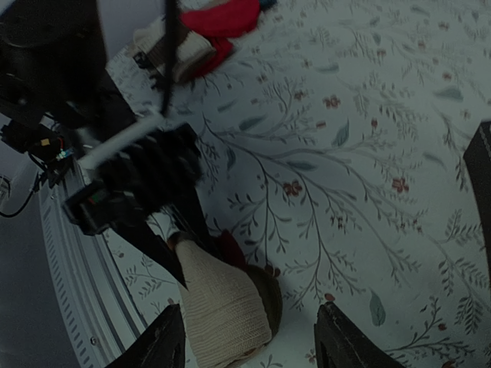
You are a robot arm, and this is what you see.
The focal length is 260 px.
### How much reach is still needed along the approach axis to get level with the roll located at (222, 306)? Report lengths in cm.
3.6

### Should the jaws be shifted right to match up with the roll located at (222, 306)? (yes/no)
No

